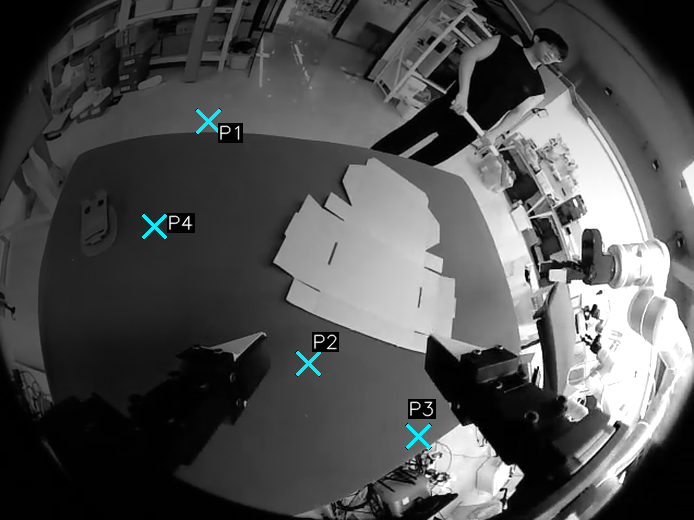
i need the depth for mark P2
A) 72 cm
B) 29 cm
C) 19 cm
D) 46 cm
B

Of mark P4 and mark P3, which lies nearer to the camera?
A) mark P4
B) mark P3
A

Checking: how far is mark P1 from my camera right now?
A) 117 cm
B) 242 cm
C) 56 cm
A

